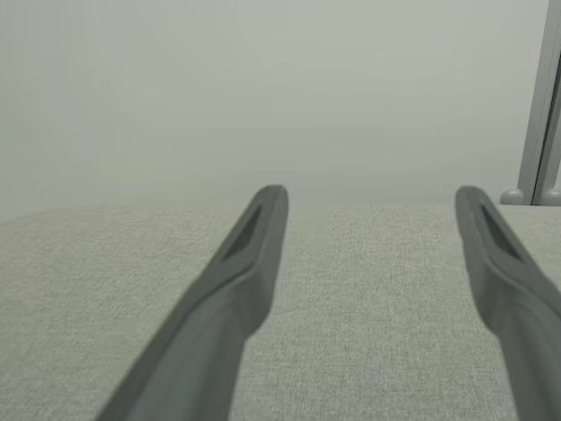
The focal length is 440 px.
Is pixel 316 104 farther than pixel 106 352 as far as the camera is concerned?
Yes

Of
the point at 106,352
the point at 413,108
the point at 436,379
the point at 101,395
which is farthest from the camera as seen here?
the point at 413,108

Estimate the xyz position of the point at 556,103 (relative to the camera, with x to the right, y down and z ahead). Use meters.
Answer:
(0.428, -0.167, 0.609)

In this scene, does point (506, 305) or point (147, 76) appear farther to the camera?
point (147, 76)

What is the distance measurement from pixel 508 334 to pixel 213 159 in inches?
29.59

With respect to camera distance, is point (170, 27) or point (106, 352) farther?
point (170, 27)

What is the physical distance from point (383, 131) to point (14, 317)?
0.525 meters

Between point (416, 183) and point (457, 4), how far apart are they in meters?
0.294

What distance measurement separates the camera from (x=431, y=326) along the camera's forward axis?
272 millimetres

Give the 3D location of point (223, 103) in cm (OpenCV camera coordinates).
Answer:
(-9.0, -17.6, 73.9)

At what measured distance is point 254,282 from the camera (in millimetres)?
83

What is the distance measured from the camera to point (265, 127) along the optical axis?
0.743m

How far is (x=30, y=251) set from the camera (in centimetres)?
42.6

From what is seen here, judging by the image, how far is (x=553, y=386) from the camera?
57 mm

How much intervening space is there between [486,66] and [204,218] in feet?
1.514

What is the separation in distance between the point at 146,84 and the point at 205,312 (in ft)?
2.437

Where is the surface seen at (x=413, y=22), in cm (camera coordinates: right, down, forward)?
(18.8, -27.4, 59.7)

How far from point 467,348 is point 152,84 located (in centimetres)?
65.6

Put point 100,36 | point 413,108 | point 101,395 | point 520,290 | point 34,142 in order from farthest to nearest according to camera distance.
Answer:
1. point 34,142
2. point 100,36
3. point 413,108
4. point 101,395
5. point 520,290

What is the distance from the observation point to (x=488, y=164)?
0.679 metres

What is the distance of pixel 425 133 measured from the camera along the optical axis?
0.679 metres

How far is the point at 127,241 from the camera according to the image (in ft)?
1.366

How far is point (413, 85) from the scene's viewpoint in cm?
64.4
